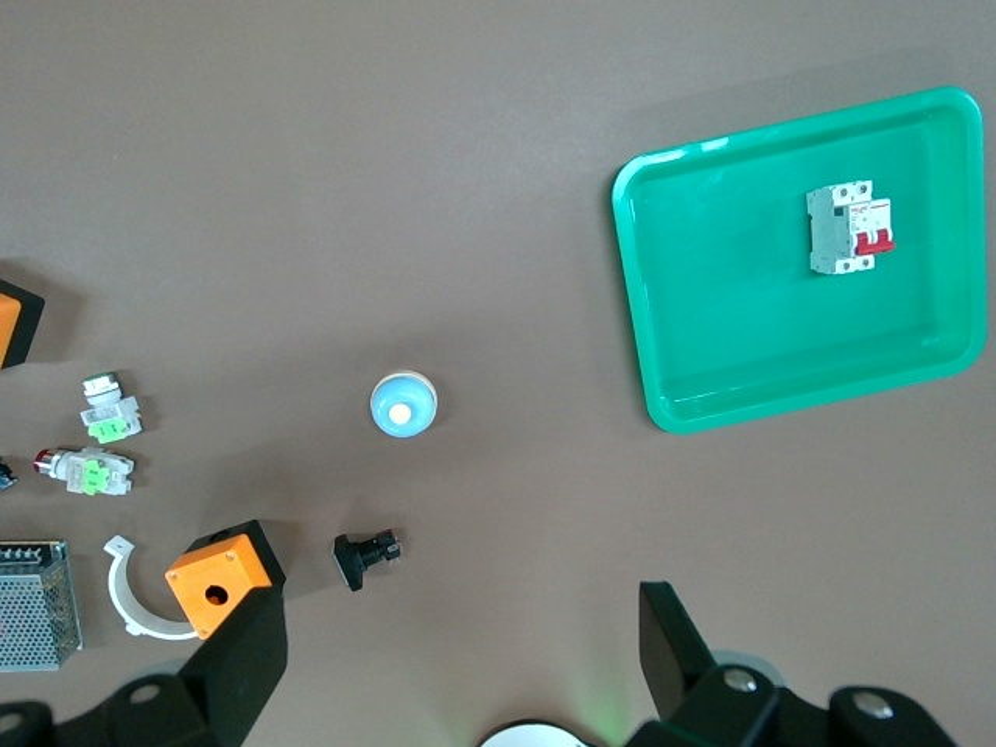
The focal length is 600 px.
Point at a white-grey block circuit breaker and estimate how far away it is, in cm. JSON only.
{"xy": [848, 221], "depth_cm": 51.1}
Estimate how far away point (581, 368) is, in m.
0.59
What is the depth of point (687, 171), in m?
0.55
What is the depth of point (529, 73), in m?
0.53
